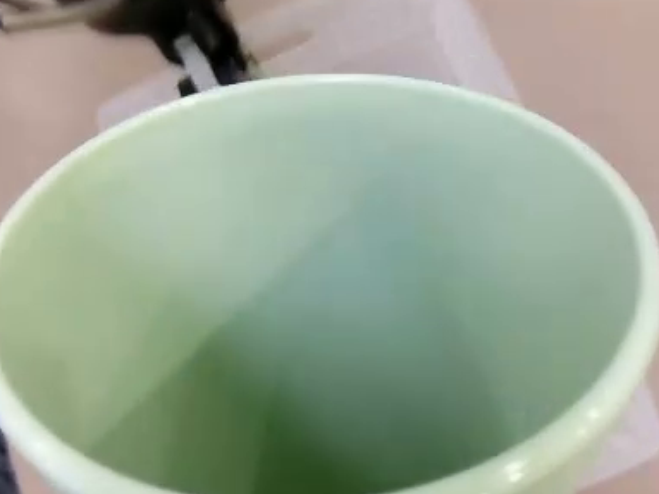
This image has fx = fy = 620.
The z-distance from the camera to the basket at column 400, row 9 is 41.3 centimetres.
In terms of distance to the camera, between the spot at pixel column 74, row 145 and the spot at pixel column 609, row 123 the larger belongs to the spot at pixel column 74, row 145.
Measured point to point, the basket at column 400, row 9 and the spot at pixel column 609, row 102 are 15.6 centimetres apart.
